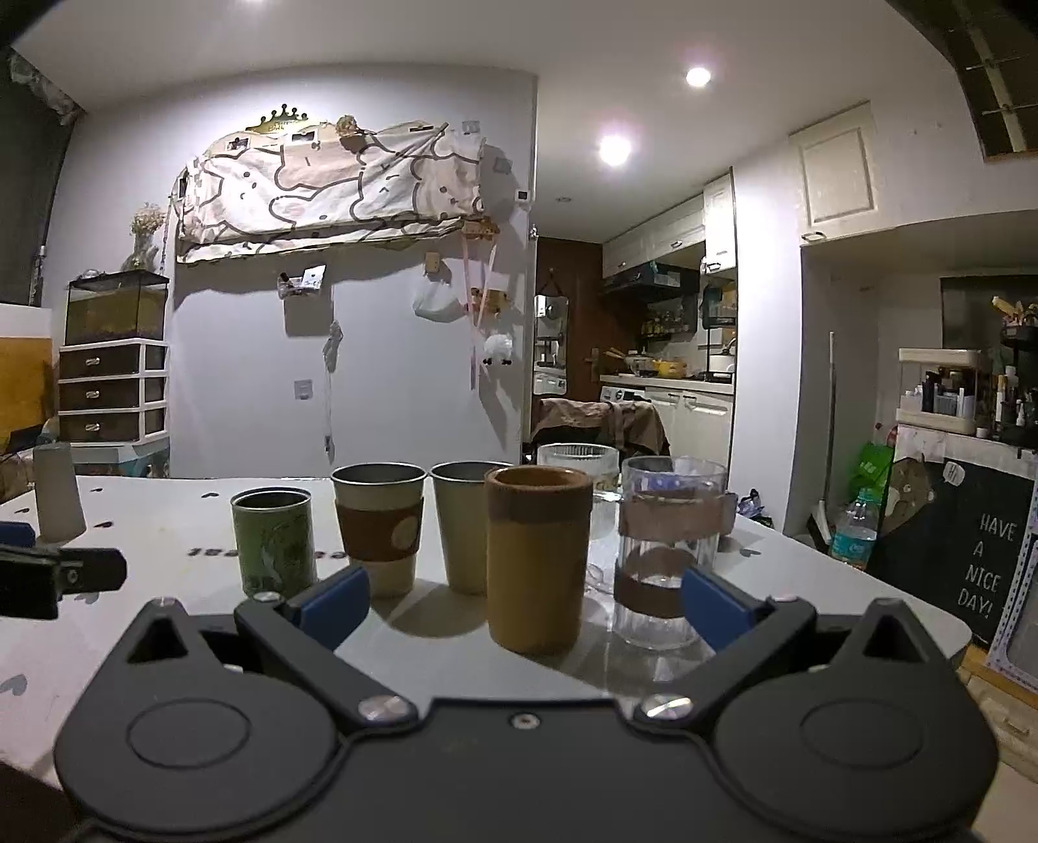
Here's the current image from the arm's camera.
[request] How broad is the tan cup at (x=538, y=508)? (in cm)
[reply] 6.4 cm wide.
